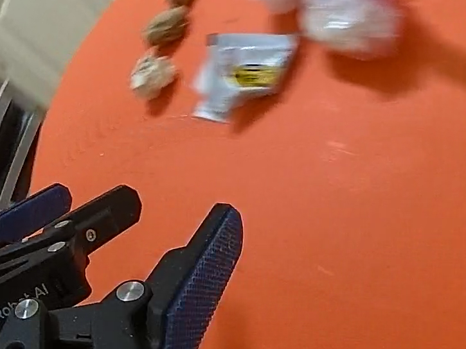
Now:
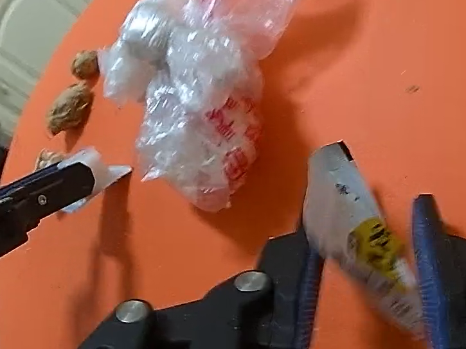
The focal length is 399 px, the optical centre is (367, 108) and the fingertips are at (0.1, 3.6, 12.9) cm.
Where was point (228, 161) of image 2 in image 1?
[393, 24]
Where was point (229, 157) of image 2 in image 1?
[398, 20]
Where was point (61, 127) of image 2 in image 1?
[159, 40]
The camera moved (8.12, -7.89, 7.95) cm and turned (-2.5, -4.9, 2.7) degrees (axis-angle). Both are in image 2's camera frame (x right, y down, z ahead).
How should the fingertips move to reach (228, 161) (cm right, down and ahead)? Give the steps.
In image 1: (393, 24)
Lens distortion: small
Without the rotation = (393, 24) rotated by (2.5, 4.9, -2.7) degrees = (423, 3)
Parallax in x = 423 - 228 = 195 px
Pixels from centre = 423 - 367 = 56 px
Depth = (focal length · move right - pixels from centre · move ahead) / parallax = (399 · 8.12 - 56 · 7.95) / 195 = (3239.88 - 445.2) / 195 = 2794.68 / 195 = 14.3 cm
Right of the camera ≈ -5.3 cm
Down from the camera ≈ 2.0 cm
Offset = (right, down, depth) - fingertips = (-5.3, 2.0, 14.3) - (0.1, 3.6, 12.9) = (-5.4, -1.6, 1.4) cm
Is that point where the fingertips would close? no
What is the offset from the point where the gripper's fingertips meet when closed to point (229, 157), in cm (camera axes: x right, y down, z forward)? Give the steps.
In image 1: (398, 20)
Lens distortion: small
Without the rotation = (398, 20) rotated by (2.5, 4.9, -2.7) degrees = (428, -2)
Parallax in x = 428 - 229 = 199 px
Pixels from centre = 428 - 367 = 61 px
Depth = (focal length · move right - pixels from centre · move ahead) / parallax = (399 · 8.12 - 61 · 7.95) / 199 = (3239.88 - 484.95) / 199 = 2754.93 / 199 = 13.8 cm
Right of the camera ≈ -5.0 cm
Down from the camera ≈ 1.8 cm
Offset = (right, down, depth) - fingertips = (-5.0, 1.8, 13.8) - (0.1, 3.6, 12.9) = (-5.1, -1.8, 0.9) cm
Is that point where the fingertips would close? no
